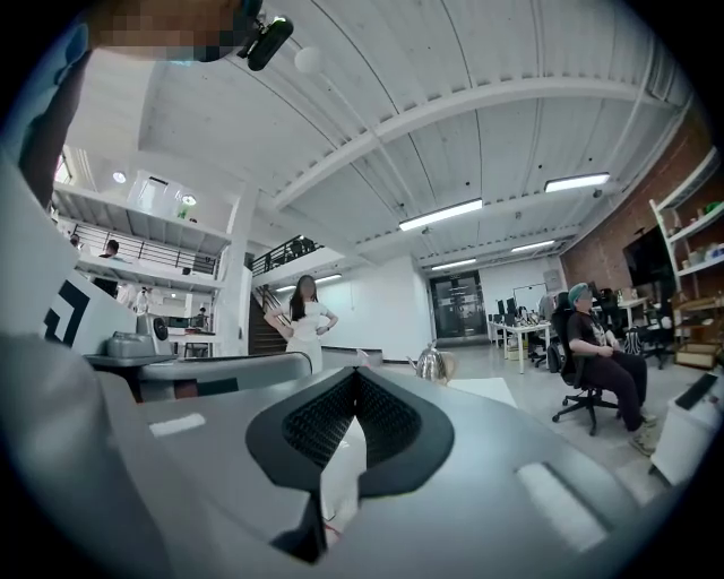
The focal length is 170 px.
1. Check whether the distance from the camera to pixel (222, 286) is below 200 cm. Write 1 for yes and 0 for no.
1
